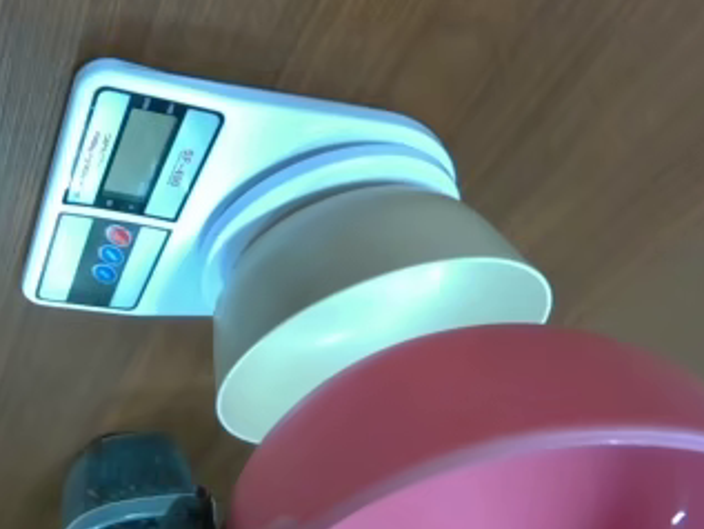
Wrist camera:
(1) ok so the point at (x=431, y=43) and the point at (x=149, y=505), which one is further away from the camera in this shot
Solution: That would be the point at (x=149, y=505).
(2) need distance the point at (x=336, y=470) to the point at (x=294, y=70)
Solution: I get 0.272 m.
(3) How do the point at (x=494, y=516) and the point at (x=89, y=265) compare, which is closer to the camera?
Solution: The point at (x=494, y=516) is the nearer one.
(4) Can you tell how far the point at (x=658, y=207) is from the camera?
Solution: It's about 0.539 m away.
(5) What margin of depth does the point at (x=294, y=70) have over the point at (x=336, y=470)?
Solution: Estimated 0.248 m.
